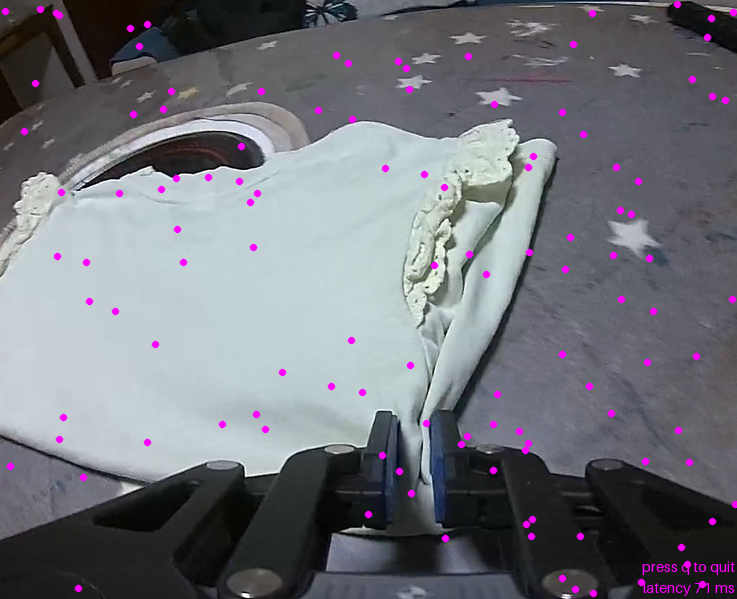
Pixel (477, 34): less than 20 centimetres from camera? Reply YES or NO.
NO
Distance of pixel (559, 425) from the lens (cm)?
17.0 centimetres
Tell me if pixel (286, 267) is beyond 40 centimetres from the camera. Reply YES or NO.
NO
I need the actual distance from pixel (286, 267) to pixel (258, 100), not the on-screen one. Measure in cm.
26.8 centimetres
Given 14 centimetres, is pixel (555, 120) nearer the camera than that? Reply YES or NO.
NO
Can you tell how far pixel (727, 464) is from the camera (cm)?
14.0 centimetres
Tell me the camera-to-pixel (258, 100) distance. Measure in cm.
43.0 centimetres
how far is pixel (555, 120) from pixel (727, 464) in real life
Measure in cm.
22.8 centimetres
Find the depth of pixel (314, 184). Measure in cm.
25.5 centimetres
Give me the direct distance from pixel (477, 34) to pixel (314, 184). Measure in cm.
27.7 centimetres
